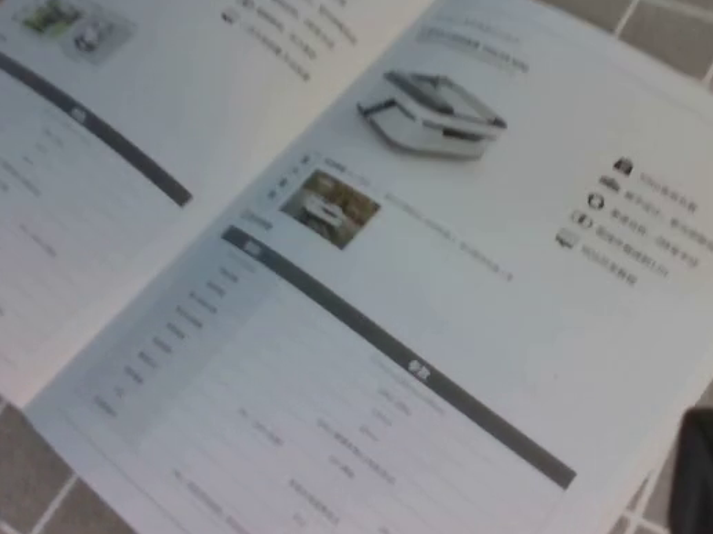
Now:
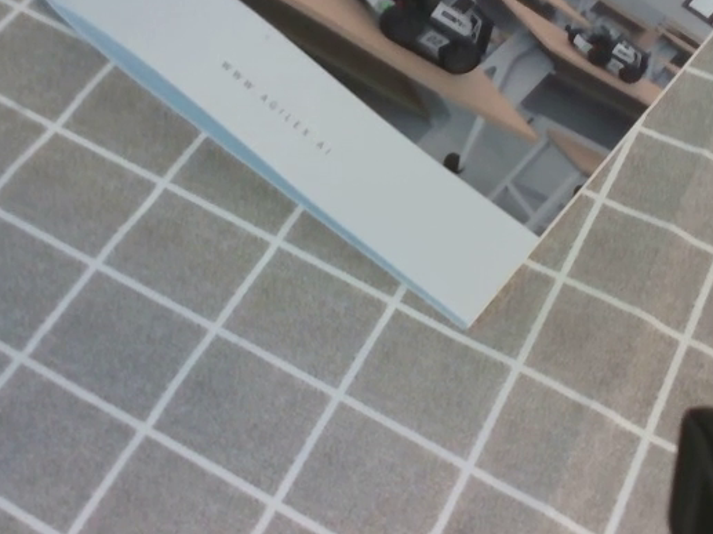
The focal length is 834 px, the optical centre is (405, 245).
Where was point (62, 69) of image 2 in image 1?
[38, 473]
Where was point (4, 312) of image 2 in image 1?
out of view
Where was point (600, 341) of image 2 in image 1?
out of view
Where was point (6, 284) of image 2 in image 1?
out of view
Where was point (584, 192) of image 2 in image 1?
out of view
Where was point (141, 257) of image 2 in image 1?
out of view
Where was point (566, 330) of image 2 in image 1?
out of view
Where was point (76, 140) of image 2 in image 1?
out of view
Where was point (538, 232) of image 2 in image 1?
out of view
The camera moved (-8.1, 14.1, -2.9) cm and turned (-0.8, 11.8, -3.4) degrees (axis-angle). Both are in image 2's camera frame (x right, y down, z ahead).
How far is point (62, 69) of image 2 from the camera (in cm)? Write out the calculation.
Match in image 1: (38, 473)
Lens distortion: small
Without the rotation = (38, 473) rotated by (0.8, -11.8, 3.4) degrees = (-204, 458)
Shift in y = 458 − 69 = 389 px
Pixels from centre = 458 − 245 = 213 px
Depth = (focal length × move down − pixels from centre × move ahead) / shift = (834 × 14.1 − 213 × (-2.9)) / 389 = (11759.4 − (-617.7)) / 389 = 12377.1 / 389 = 31.8 cm
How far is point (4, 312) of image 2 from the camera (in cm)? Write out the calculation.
Match in image 1: out of view, so can't triangulate
Estimated depth ≈ 27.9 cm
